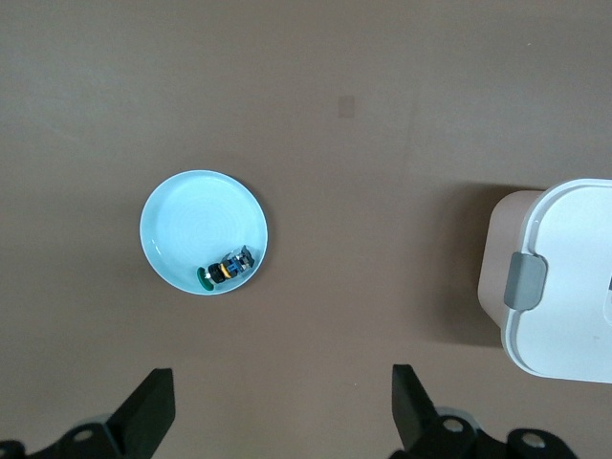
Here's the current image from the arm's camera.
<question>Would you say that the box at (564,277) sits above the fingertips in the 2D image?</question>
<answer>Yes.</answer>
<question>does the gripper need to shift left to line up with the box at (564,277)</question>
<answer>No.</answer>
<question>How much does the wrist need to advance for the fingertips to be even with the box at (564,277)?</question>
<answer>About 243 mm.</answer>
